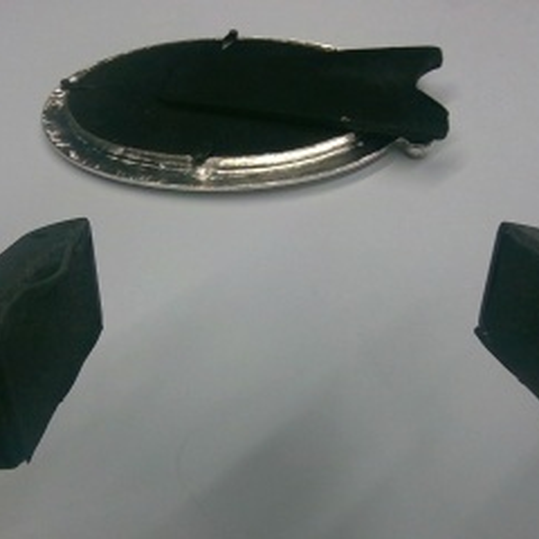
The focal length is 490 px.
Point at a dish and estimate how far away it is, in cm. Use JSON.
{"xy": [165, 169], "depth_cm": 19.7}
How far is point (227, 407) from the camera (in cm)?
13.3
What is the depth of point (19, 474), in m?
0.122
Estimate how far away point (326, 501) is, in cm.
11.5
